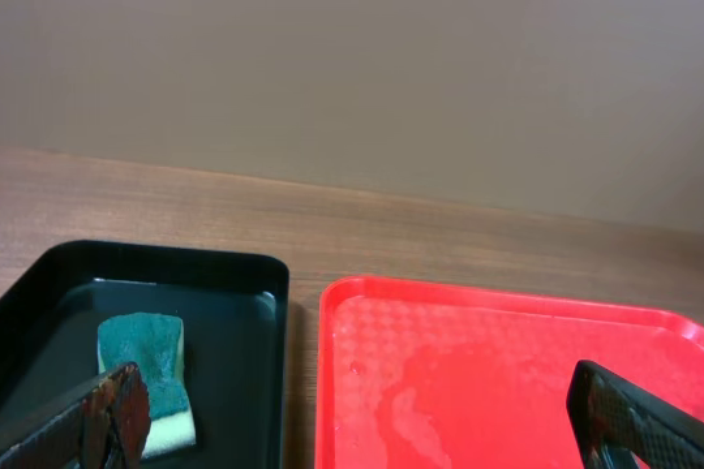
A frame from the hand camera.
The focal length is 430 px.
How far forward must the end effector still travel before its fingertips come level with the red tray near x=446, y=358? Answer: approx. 0.197 m
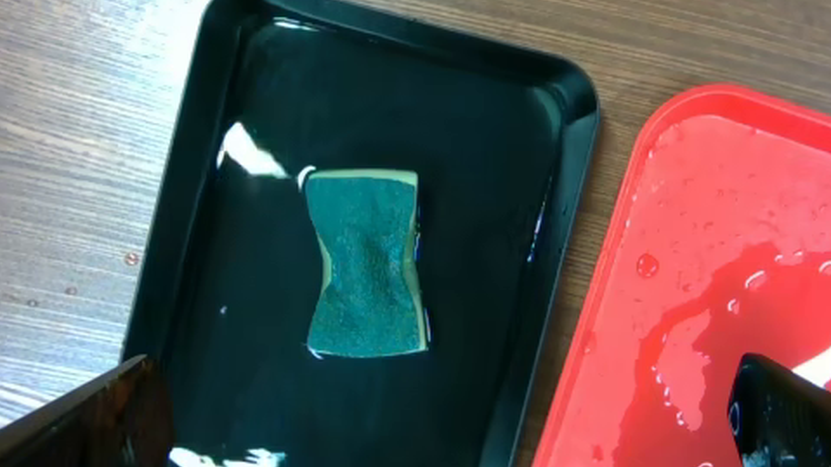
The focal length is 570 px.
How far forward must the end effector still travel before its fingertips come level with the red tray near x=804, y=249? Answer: approx. 0.190 m
